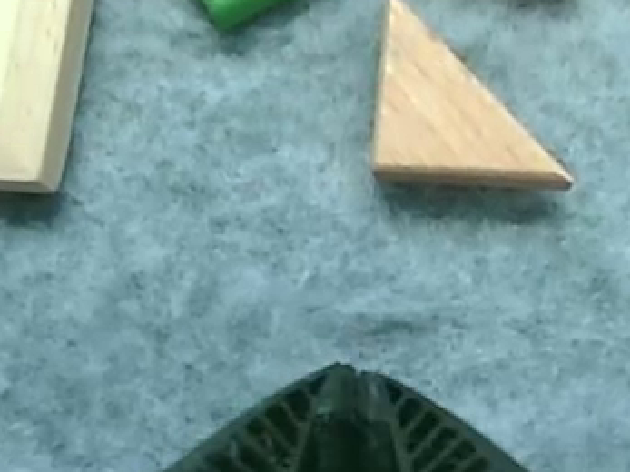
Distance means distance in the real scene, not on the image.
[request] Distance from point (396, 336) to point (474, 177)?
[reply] About 3.2 centimetres, straight-line.
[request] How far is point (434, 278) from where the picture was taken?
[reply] Somewhere near 14.6 centimetres.
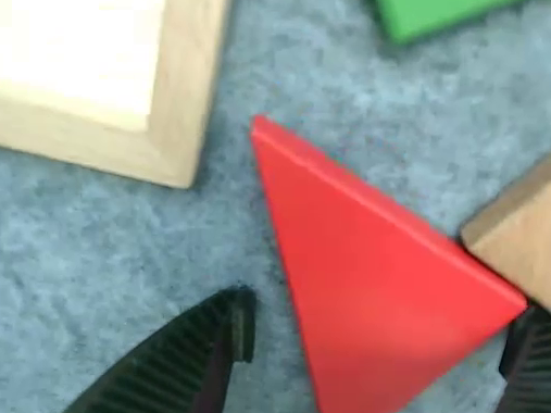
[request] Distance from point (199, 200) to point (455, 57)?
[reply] About 5.8 centimetres, straight-line.
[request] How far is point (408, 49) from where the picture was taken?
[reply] Somewhere near 8.9 centimetres.
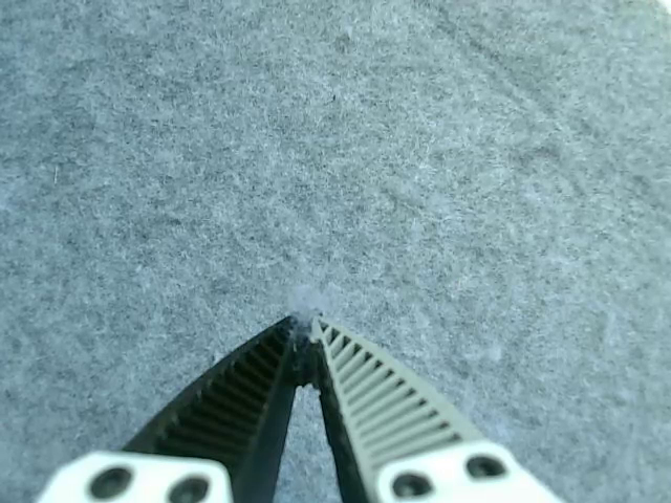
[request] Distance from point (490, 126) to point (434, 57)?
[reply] About 3.5 centimetres, straight-line.
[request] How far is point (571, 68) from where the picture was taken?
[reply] Somewhere near 18.6 centimetres.
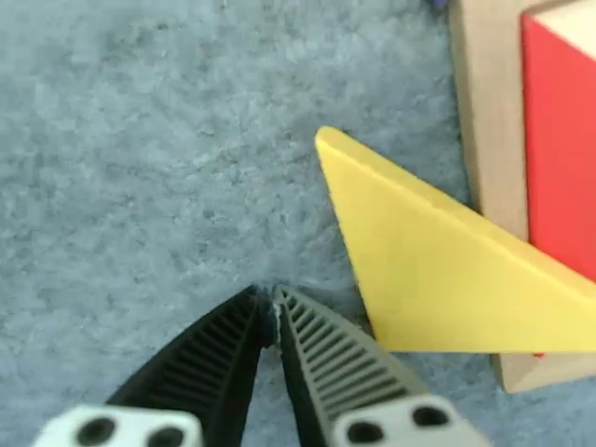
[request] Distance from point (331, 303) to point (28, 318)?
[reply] About 9.5 centimetres, straight-line.
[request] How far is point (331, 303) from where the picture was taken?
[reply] Somewhere near 13.1 centimetres.
